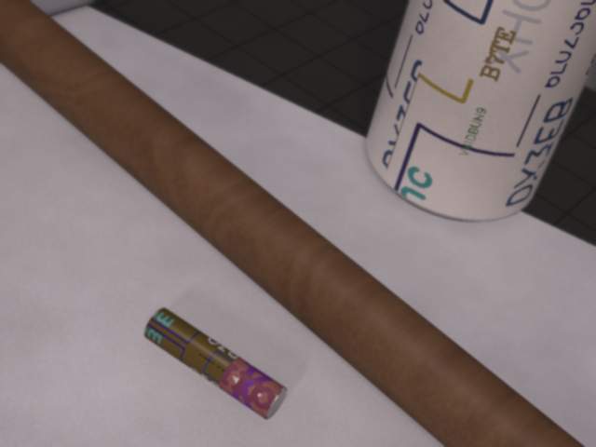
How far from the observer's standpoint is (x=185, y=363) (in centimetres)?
29.8

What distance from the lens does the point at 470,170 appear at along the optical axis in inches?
14.05

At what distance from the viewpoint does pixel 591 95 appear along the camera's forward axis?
0.47 m

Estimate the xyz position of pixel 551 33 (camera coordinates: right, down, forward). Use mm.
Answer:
(78, -58, 321)

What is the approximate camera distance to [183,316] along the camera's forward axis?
0.32 meters

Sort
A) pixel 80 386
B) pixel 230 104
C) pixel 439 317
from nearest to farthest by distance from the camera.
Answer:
1. pixel 80 386
2. pixel 439 317
3. pixel 230 104

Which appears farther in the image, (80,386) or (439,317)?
(439,317)

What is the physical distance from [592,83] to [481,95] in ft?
6.86

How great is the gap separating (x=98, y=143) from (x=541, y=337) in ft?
0.53

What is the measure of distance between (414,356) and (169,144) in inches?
4.21

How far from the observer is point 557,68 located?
0.33 meters

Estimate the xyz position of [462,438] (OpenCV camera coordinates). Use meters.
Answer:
(0.044, 0.058, 0.283)

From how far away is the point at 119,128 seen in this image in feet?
1.13

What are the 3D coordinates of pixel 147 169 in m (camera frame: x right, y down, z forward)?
(-0.049, -0.018, 0.338)

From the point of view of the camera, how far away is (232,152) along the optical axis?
14.97 inches

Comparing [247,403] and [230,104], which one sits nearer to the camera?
[247,403]

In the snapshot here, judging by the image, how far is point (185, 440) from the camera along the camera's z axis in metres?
0.28

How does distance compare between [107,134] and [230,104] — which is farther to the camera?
[230,104]

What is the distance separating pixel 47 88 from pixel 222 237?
0.292 ft

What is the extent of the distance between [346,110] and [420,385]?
0.521 ft

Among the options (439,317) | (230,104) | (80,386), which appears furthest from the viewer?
(230,104)

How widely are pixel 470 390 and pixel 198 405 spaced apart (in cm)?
7.5

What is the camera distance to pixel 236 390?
291mm
